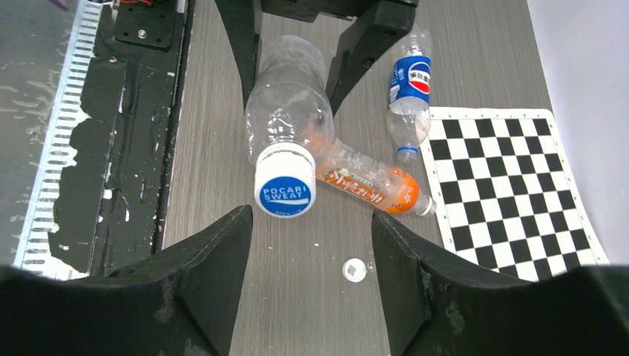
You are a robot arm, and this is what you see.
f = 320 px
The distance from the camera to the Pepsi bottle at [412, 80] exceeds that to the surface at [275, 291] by 3 inches.
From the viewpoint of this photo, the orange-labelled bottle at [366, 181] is 16 inches away.
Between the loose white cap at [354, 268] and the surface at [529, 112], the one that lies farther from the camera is the surface at [529, 112].
